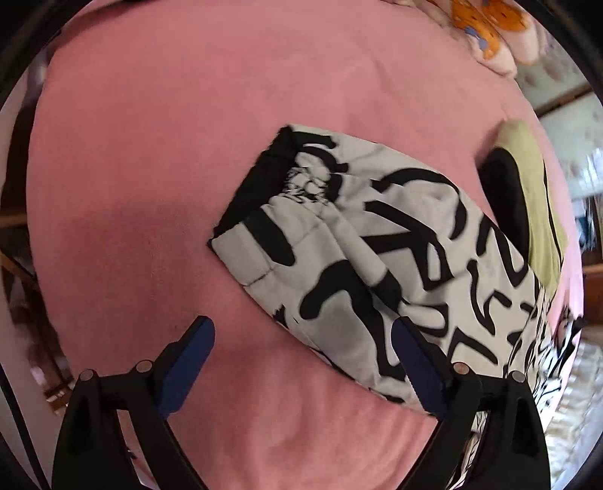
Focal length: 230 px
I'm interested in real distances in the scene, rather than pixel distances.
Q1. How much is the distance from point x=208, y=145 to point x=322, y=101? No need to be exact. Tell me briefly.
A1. That's roughly 0.09 m.

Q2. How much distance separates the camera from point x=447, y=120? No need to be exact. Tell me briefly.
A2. The depth is 0.20 m.

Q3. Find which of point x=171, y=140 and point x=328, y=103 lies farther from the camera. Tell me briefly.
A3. Point x=328, y=103 sits farther back.

